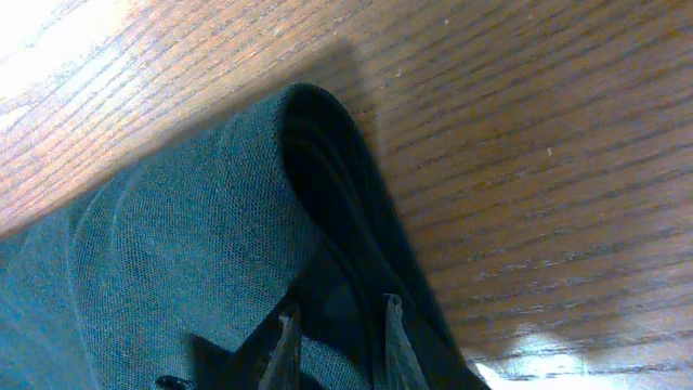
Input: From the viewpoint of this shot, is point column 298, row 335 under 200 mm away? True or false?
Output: True.
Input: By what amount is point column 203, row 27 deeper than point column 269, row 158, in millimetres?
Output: The camera's distance to point column 203, row 27 is greater than its distance to point column 269, row 158 by 31 mm.
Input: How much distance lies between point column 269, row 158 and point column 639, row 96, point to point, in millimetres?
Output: The Euclidean distance from point column 269, row 158 to point column 639, row 96 measures 79 mm.
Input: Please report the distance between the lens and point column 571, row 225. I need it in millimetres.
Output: Relative to the camera, point column 571, row 225 sits at a depth of 80 mm.
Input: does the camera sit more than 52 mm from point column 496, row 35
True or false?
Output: True.
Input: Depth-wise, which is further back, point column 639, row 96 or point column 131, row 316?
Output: Between point column 131, row 316 and point column 639, row 96, the one that lies farther from the camera is point column 131, row 316.
